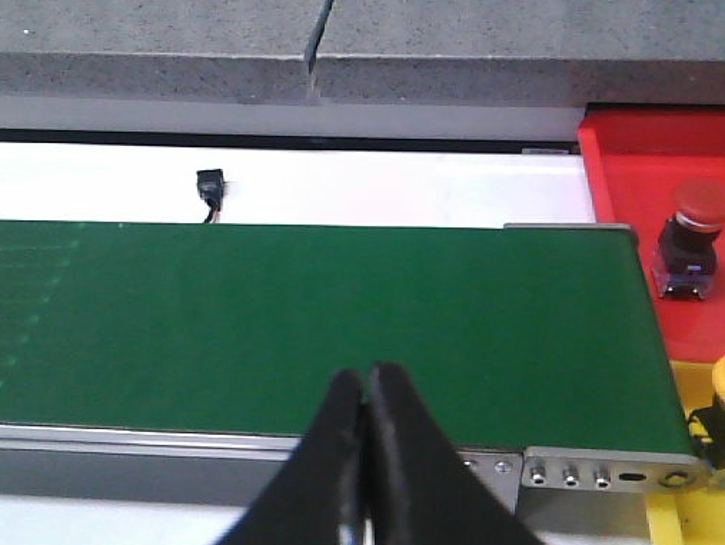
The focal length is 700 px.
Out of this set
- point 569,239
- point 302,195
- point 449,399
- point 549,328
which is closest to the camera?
point 449,399

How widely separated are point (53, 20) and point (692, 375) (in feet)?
1.863

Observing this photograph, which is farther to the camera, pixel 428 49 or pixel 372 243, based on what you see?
pixel 428 49

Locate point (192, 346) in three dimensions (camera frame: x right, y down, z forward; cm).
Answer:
(-9.0, 3.9, 37.8)

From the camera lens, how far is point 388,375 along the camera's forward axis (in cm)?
10.7

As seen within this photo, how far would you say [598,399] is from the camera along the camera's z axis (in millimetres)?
344

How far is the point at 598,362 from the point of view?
0.358 m

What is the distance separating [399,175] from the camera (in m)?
0.584

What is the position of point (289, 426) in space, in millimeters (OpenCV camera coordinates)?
(-35, 73, 342)

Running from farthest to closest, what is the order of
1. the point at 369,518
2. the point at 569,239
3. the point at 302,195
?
the point at 302,195 → the point at 569,239 → the point at 369,518

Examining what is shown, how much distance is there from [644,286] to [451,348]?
4.64 inches

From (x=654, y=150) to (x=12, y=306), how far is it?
1.591 feet

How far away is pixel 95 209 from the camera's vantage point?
57.4cm

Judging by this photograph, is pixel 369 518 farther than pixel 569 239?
No

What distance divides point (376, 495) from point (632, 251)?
1.172 ft

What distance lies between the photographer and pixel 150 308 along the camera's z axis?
1.307ft

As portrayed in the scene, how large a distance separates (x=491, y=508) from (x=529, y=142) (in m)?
0.554

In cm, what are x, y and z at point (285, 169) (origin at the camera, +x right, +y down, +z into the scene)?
(-6.6, -8.8, 59.7)

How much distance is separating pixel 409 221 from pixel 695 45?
25.0 cm

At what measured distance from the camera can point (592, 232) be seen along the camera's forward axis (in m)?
0.423

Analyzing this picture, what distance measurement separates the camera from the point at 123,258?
42.8cm

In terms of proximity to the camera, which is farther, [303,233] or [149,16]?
[149,16]

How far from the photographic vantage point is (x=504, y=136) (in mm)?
595
